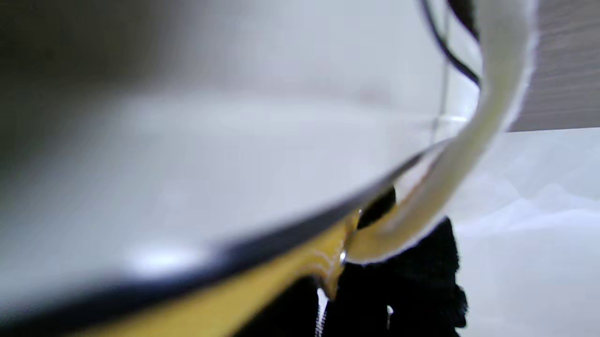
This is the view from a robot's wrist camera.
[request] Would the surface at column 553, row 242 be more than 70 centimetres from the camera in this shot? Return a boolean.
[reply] false
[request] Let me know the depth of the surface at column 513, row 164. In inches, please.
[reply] roughly 12.0 inches
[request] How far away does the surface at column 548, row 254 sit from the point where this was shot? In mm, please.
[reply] roughly 294 millimetres
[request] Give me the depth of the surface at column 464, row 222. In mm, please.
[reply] roughly 343 millimetres
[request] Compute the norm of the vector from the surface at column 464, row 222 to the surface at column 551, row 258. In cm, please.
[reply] roughly 9.3 centimetres
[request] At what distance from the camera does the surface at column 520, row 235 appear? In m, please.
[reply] roughly 0.308 metres
